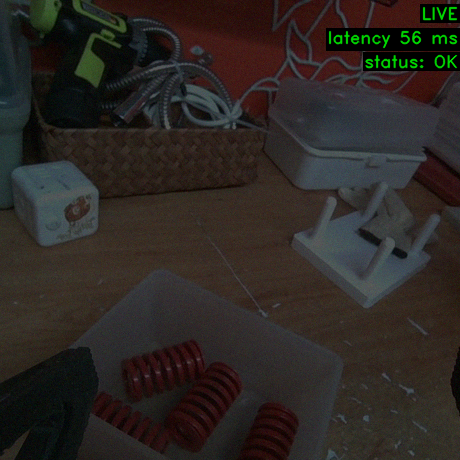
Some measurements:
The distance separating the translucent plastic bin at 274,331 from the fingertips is 16.1 cm.
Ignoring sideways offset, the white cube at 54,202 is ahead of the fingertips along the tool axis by 23.0 cm.
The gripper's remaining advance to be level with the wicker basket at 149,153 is 34.1 cm.
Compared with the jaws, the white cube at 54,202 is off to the left.
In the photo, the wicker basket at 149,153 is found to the left of the gripper.
